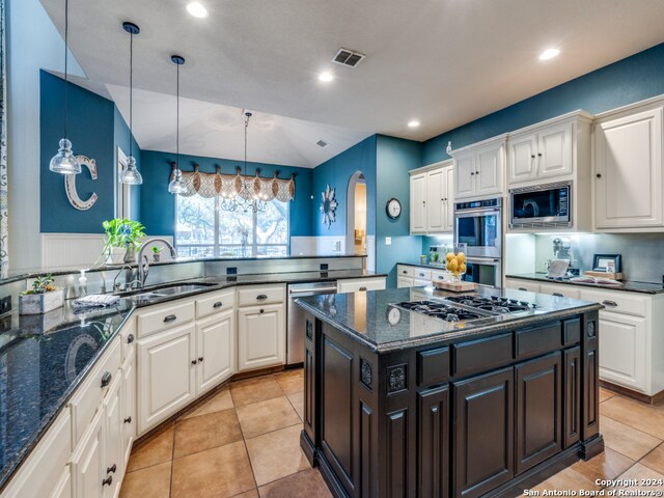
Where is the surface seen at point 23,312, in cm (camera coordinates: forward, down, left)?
(164, 33, 161)

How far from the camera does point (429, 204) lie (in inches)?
187

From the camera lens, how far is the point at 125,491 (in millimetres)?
1646

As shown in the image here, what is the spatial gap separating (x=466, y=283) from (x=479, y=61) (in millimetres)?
2087

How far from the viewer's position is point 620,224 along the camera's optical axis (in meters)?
2.76

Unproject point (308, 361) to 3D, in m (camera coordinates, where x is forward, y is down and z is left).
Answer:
(1.90, 0.68, 0.14)

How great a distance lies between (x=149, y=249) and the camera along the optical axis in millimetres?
5633

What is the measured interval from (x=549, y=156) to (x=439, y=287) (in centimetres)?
196

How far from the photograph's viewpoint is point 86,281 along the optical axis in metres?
2.13

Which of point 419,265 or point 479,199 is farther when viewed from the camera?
point 419,265

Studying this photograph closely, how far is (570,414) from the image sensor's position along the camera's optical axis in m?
1.75

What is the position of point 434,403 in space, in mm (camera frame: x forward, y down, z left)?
(1309, 644, -427)

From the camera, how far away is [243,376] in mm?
3010

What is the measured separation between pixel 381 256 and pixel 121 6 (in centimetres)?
395

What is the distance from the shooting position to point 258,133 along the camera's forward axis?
611cm

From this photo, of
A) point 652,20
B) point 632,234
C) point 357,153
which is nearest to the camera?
point 652,20

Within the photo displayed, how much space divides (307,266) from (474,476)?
108 inches

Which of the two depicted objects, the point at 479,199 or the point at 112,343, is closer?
the point at 112,343

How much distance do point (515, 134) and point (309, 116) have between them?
2.50m

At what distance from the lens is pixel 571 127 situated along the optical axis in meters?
2.92

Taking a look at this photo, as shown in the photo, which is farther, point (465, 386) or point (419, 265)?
point (419, 265)

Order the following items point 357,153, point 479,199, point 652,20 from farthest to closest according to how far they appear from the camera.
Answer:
point 357,153 → point 479,199 → point 652,20

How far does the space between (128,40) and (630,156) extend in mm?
4344
